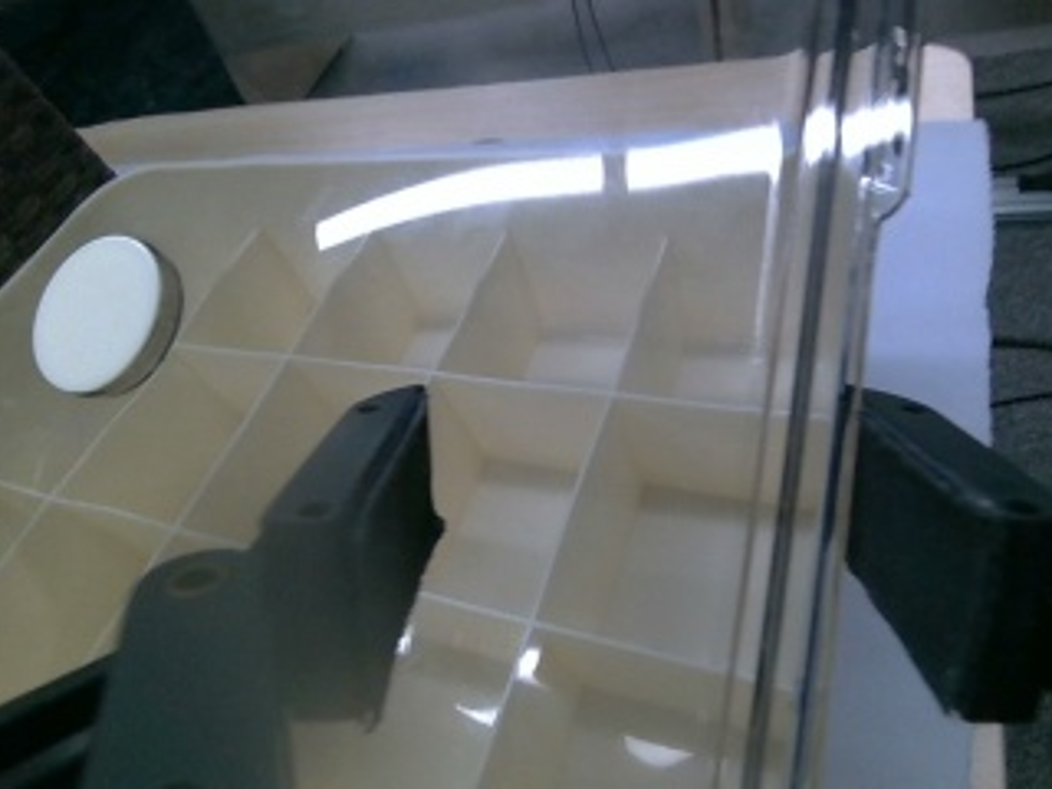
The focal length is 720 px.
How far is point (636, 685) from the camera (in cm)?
17.4
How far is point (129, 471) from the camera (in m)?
0.247
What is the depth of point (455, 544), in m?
0.229
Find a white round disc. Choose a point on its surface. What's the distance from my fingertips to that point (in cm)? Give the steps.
Where the fingertips would meet: pixel (624, 435), depth ≈ 11.2 cm
White round disc: pixel (103, 310), depth ≈ 26.1 cm
Forward = object depth - fingertip depth = 26.1 - 11.2 = 14.9 cm
Right of the fingertips ≈ -17.9 cm
Down from the fingertips ≈ -3.7 cm
Total distance = √(forward² + right² + down²) = √(14.9² + (-17.9)² + (-3.7)²) = 23.6 cm
